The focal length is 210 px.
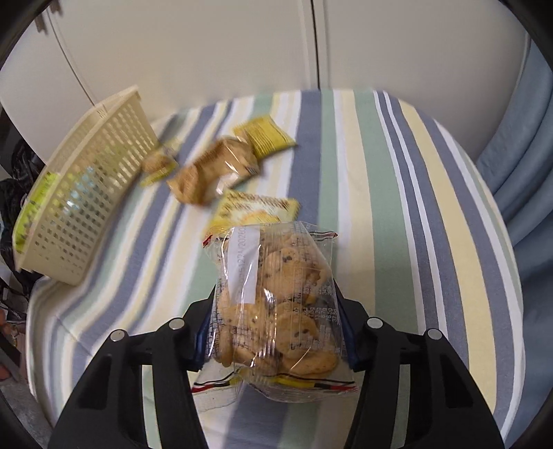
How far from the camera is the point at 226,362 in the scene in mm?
68

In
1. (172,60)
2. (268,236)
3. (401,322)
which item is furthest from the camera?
(172,60)

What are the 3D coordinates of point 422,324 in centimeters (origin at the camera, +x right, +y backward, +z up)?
(11.9, -13.0, -7.8)

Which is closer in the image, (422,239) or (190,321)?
(190,321)

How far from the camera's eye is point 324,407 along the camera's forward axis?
0.359 feet

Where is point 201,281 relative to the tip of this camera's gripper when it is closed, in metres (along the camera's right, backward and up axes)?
(-0.065, -0.043, -0.009)

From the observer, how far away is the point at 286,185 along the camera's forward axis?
0.672 feet

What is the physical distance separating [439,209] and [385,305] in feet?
0.381

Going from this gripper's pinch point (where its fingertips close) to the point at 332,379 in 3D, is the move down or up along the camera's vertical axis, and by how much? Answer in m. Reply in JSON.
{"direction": "down", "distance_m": 0.021}

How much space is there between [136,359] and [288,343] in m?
0.060

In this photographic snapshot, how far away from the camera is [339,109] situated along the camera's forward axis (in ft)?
0.823

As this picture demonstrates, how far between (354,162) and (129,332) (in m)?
0.288

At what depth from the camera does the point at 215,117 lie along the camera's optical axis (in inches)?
11.15

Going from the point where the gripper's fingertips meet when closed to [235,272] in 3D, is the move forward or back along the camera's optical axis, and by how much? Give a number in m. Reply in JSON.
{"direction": "back", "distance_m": 0.040}

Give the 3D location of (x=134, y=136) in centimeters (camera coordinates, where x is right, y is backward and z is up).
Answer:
(-19.4, -22.7, 12.6)

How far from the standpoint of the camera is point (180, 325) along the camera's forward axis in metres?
0.072

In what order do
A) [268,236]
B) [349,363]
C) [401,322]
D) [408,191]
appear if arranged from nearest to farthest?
1. [349,363]
2. [268,236]
3. [401,322]
4. [408,191]

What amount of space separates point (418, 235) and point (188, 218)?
0.735ft

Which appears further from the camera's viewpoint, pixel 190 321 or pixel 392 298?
pixel 392 298

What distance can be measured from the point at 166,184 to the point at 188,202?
74mm

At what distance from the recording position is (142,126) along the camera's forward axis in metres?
0.234

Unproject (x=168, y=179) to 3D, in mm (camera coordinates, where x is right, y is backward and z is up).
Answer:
(-133, -237, 61)

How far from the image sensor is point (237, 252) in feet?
0.310

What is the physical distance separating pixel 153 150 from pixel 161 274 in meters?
0.202

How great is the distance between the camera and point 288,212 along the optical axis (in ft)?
0.613

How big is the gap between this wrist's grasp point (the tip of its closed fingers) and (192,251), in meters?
0.099
